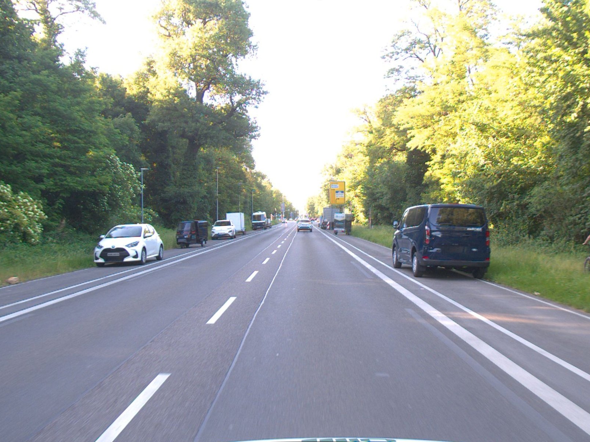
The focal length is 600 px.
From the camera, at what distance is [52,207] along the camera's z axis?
113 ft

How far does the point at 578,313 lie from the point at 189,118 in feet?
178

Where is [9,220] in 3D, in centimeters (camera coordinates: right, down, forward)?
(-1237, 0, 2633)

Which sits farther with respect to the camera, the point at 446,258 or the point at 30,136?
the point at 30,136

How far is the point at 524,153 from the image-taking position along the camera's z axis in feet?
96.3

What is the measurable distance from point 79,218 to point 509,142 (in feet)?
82.3

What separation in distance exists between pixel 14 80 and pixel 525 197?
25631mm

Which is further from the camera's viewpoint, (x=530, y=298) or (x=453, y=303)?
(x=530, y=298)

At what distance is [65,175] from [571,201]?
80.9 ft

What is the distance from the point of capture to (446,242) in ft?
51.9

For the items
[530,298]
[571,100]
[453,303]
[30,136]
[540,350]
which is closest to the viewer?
[540,350]

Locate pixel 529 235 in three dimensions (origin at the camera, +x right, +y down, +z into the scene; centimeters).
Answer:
(1129, 68, 2830)

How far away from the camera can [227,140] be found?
6241 cm

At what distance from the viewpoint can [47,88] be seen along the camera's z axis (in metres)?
30.2

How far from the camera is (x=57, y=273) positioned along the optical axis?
19.3 meters

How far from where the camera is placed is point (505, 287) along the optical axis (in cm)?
1440

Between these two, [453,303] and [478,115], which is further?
[478,115]

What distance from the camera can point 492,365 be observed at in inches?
250

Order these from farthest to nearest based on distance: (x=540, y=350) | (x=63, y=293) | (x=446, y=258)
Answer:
(x=446, y=258) > (x=63, y=293) > (x=540, y=350)

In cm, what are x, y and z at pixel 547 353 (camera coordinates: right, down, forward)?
(301, 151, 701)

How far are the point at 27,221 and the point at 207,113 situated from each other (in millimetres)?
32802

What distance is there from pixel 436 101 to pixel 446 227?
95.0ft

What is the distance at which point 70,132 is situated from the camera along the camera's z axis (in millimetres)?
32301
